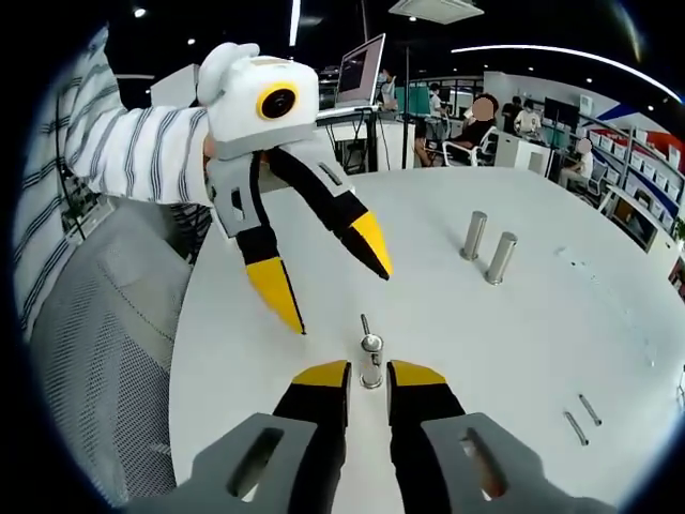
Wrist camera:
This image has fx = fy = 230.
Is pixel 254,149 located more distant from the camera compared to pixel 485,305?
No
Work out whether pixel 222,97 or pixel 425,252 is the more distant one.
Pixel 425,252
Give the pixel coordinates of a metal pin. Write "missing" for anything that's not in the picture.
371,345
